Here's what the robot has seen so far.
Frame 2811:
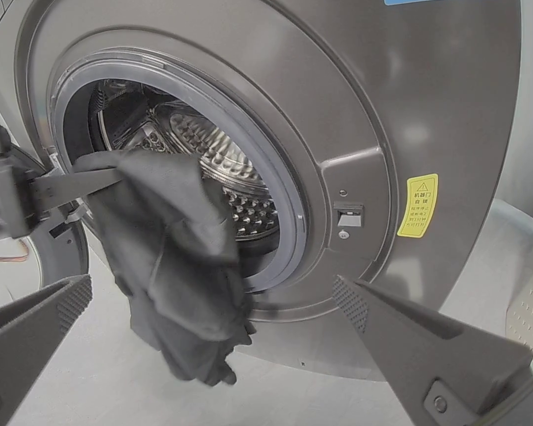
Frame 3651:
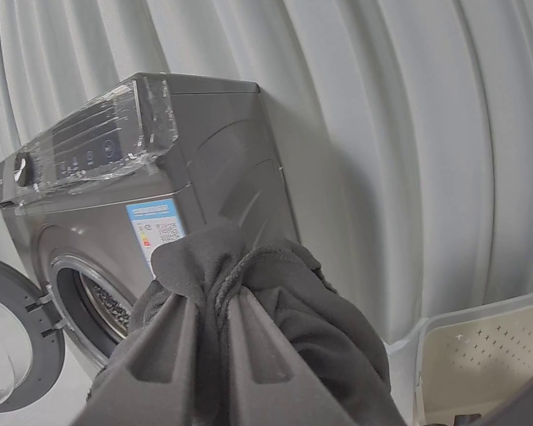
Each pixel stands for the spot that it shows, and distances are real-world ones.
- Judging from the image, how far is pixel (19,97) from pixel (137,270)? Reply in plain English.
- I'd say 127.9 centimetres.
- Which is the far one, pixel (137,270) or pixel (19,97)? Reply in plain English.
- Pixel (19,97) sits farther back.
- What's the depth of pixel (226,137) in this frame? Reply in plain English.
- 36.1 centimetres or so.
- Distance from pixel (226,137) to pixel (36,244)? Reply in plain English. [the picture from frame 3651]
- Approximately 47.2 centimetres.
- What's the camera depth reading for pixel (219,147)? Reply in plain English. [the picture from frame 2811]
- Looks like 57.3 centimetres.
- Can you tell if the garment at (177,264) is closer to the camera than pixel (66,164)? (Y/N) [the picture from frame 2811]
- Y.
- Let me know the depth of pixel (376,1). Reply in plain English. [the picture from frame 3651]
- Its depth is about 47.0 centimetres.
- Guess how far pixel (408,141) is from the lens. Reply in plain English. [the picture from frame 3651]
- Estimated at 58.8 centimetres.
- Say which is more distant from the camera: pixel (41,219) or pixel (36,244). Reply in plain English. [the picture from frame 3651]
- I'd go with pixel (36,244).
